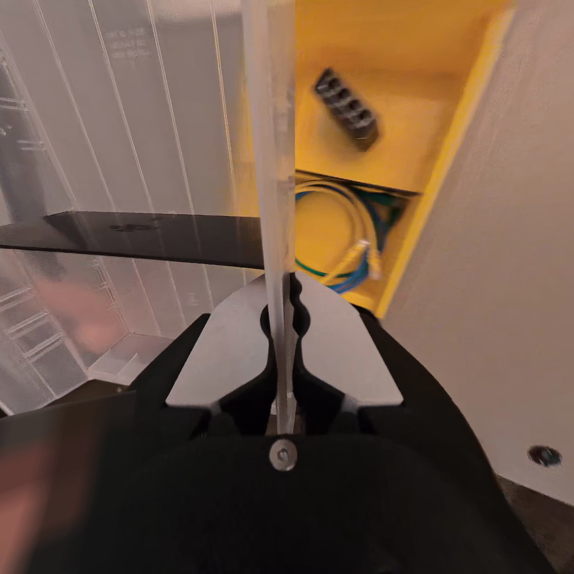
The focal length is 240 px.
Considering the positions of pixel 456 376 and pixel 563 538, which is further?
pixel 563 538

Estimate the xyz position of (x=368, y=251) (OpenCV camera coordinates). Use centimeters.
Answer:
(10.7, -4.7, 31.8)

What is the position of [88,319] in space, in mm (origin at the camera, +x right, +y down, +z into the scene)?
(-181, 29, 219)

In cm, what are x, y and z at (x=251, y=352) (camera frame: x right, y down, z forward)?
(-1.1, 2.2, 7.9)

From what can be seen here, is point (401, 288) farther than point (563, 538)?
No

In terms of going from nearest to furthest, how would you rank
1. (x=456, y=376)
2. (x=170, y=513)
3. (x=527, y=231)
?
(x=170, y=513) < (x=527, y=231) < (x=456, y=376)

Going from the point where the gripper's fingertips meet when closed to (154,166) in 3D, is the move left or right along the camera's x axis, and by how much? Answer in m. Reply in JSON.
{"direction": "left", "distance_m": 0.089}

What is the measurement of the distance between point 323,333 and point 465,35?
319 mm

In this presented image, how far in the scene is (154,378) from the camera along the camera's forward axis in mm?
71

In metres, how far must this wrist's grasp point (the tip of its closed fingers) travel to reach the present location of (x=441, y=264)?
0.28

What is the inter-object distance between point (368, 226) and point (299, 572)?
0.32m

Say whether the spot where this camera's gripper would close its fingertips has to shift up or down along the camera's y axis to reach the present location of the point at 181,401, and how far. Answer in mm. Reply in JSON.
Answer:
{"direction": "down", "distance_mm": 37}

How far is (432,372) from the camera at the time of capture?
36.6 centimetres

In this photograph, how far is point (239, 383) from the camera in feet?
0.23

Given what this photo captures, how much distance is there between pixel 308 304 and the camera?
10.1 cm

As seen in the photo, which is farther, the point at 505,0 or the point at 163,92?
the point at 505,0

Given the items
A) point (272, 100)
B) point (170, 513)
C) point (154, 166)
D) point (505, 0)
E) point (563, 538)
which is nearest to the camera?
point (170, 513)

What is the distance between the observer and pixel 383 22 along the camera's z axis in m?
0.22

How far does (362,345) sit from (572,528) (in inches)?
68.46

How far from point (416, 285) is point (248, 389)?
1.109ft

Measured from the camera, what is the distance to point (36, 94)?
151 millimetres

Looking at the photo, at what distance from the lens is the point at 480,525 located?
4.1 cm

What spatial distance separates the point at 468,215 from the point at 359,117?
0.18 metres

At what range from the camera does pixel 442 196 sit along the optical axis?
0.995 feet

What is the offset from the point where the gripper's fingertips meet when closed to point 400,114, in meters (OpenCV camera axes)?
(0.141, -0.206, 0.151)

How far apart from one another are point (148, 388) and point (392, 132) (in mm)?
369

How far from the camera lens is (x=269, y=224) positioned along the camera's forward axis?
0.272 feet
